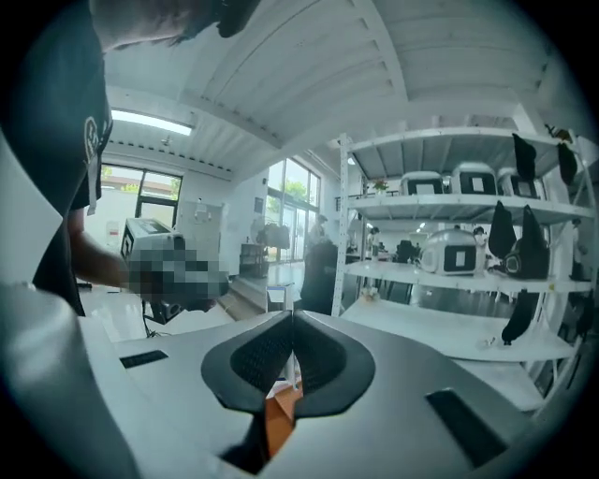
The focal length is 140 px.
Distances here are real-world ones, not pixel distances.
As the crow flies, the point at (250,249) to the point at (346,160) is 10.8 ft.
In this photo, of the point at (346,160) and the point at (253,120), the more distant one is the point at (253,120).
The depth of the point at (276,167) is 14.9 ft.
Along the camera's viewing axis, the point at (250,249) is 11.9 ft out.
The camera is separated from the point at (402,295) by 6.7 ft.
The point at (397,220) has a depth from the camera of 3.8 ft.
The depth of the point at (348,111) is 4.5 ft.
